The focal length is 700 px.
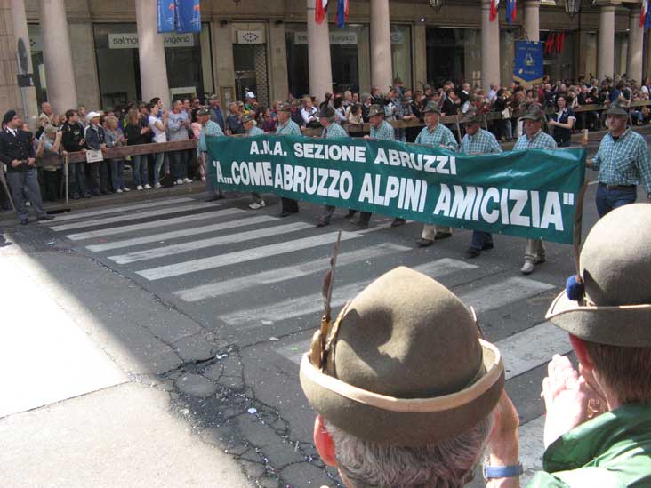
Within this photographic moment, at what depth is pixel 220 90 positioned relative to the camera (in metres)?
24.9

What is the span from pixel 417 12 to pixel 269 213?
1995 cm

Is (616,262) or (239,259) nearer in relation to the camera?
(616,262)

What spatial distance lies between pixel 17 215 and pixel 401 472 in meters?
13.9

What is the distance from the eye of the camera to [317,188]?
39.9ft

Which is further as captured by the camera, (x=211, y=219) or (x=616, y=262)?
(x=211, y=219)

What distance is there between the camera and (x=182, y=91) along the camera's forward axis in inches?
962

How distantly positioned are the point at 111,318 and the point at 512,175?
5189 mm

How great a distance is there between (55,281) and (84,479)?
16.8 ft

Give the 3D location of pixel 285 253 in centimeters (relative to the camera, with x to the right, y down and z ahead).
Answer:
(-57, 14, 1005)

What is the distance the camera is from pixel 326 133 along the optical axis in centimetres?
1235

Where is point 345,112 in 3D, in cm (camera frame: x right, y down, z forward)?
(60, -396, 2102)

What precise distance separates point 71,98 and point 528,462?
59.1 ft

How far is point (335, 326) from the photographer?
1663mm

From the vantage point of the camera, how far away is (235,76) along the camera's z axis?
1000 inches

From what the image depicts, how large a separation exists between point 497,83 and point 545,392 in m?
28.2

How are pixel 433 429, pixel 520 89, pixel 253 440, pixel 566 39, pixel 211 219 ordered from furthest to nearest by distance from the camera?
pixel 566 39 → pixel 520 89 → pixel 211 219 → pixel 253 440 → pixel 433 429

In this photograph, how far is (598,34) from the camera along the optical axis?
39469 millimetres

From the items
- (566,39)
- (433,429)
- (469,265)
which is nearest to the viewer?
(433,429)

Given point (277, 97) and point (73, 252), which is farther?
point (277, 97)

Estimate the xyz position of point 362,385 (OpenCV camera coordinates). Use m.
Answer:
(0.08, 0.32, 1.59)

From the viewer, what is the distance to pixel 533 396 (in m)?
5.28

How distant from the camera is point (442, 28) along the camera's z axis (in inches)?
1252
